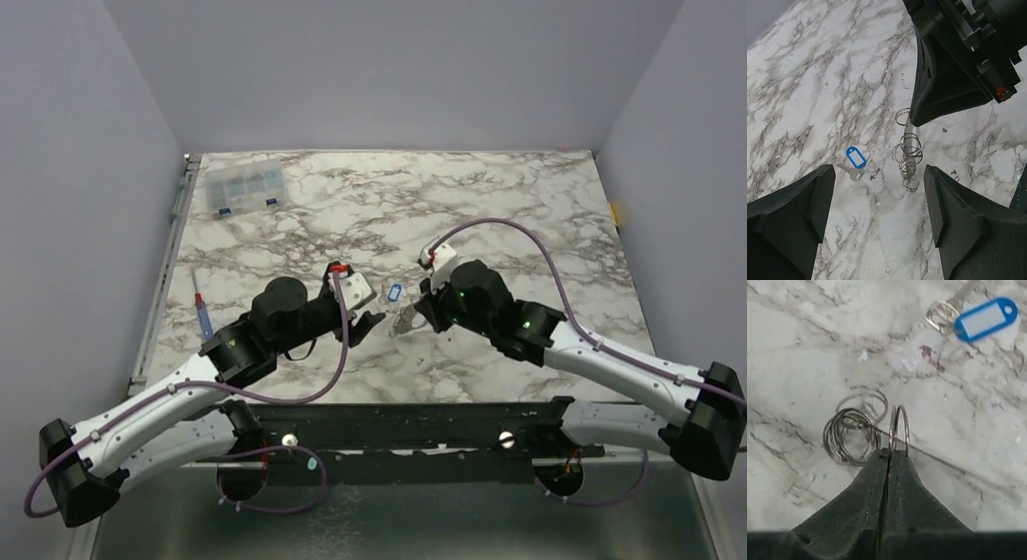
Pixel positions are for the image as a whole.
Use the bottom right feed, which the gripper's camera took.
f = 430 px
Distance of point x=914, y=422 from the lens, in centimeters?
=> 31
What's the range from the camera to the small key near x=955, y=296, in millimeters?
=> 313
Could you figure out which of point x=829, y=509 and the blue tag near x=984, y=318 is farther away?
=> blue tag near x=984, y=318
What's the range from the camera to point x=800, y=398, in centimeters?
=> 32
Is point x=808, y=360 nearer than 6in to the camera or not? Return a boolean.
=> false
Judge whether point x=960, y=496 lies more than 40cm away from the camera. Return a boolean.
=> false
